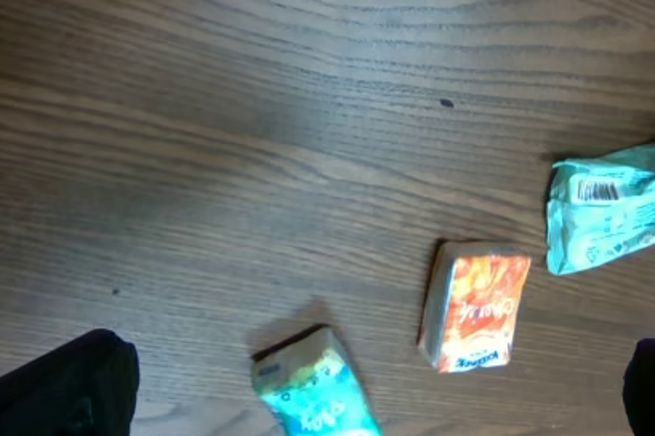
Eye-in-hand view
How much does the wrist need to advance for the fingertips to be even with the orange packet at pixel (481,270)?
6.8 in
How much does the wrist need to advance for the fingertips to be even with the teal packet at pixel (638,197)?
8.0 in
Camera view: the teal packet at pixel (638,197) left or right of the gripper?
right
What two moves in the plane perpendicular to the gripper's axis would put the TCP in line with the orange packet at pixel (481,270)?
2.4 in right / 4.2 in down
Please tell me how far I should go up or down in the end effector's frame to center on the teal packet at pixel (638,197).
2.9 in down
